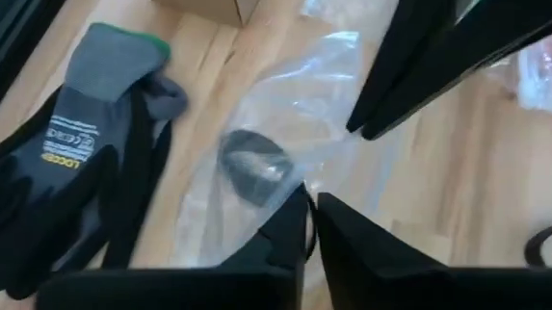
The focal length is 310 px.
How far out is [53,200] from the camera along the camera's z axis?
23.7cm

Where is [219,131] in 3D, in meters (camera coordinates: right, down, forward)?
(-0.048, -0.020, 0.264)

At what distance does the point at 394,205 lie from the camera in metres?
0.234

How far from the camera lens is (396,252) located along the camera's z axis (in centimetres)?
6.3

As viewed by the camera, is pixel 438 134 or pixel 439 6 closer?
pixel 439 6

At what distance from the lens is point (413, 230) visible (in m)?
0.228

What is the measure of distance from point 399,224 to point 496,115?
0.404 ft

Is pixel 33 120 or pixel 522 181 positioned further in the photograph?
pixel 33 120

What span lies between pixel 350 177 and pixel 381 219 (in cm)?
4.0

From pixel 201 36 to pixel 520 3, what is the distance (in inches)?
10.45

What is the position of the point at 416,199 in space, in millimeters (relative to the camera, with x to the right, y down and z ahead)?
(107, 34, 234)

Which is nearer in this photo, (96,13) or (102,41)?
(102,41)

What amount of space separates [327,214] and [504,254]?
0.680 ft

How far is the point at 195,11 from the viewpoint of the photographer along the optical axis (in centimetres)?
29.5

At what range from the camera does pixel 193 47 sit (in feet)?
0.956

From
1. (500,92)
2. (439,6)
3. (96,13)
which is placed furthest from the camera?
(96,13)

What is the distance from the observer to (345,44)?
0.276 metres

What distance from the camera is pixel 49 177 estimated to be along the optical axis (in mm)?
247

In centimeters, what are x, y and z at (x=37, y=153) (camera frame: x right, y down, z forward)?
(-19.1, -0.1, 25.3)

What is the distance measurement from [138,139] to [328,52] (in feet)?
0.581

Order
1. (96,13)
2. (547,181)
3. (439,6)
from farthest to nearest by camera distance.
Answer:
1. (96,13)
2. (547,181)
3. (439,6)

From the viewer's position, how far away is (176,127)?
269 millimetres

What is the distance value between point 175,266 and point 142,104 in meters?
0.132
